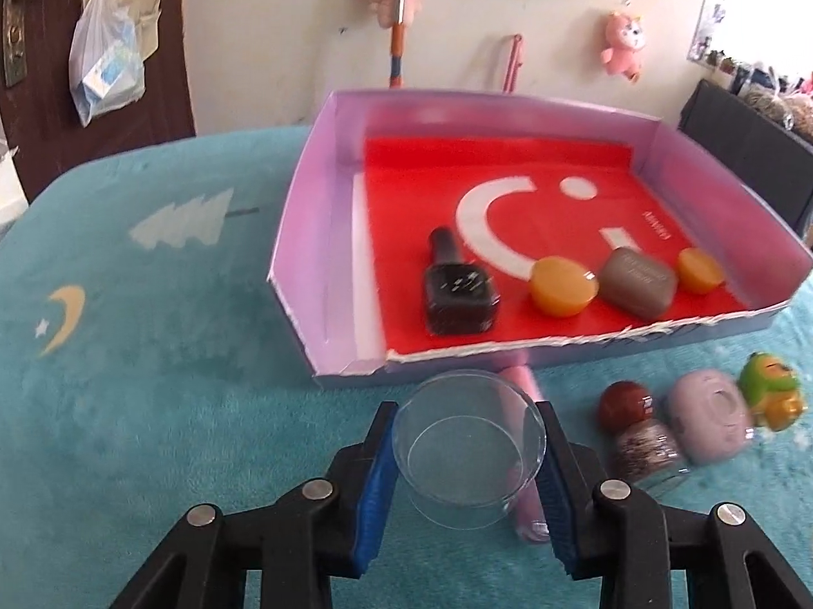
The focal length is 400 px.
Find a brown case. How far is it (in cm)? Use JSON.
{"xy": [638, 282], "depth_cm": 21.9}
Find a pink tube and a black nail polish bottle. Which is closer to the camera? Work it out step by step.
Pink tube: pixel (528, 507), depth ≈ 12.9 cm
Black nail polish bottle: pixel (457, 287), depth ≈ 18.9 cm
Depths: 12.9 < 18.9
Closer: pink tube
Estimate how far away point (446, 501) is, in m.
0.084
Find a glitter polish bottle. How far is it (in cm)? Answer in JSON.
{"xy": [650, 452], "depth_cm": 13.9}
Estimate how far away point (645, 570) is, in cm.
5.1
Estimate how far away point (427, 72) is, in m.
1.069
